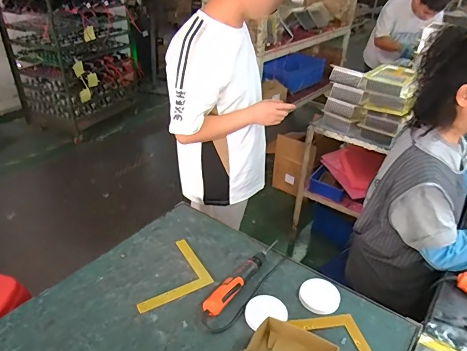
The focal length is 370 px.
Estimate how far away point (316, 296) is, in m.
0.912
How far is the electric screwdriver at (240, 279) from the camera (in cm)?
95.0
